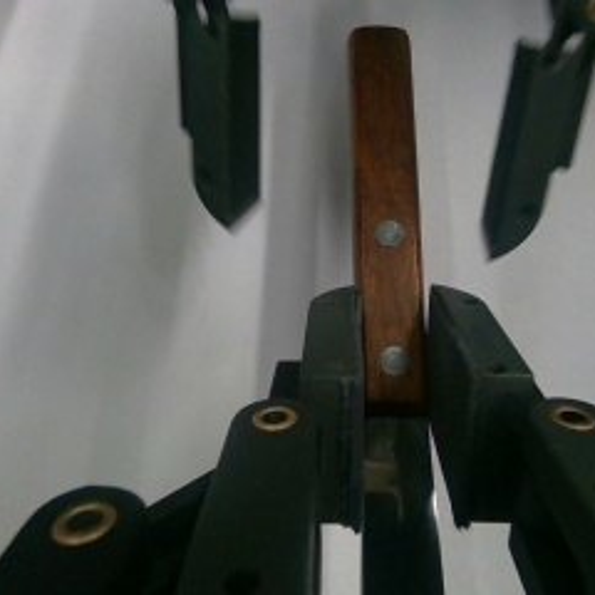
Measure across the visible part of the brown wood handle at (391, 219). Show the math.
Actual span ≈ 1.1 cm
Endpoints: (356, 221), (418, 219)
Span in pixels = sqrt((418 - 356)^2 + (221 - 219)^2) = 62 px
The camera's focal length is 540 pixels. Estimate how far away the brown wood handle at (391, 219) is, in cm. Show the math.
Distance from the camera = focal length * actual span / span in pixels = 540 * 1.1 / 62 = 9.6 cm
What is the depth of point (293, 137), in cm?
19.3
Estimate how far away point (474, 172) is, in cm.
19.5
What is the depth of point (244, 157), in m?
0.116
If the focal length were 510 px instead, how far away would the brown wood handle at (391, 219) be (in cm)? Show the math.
Distance from the camera = focal length * actual span / span in pixels = 510 * 1.1 / 62 = 9.0 cm
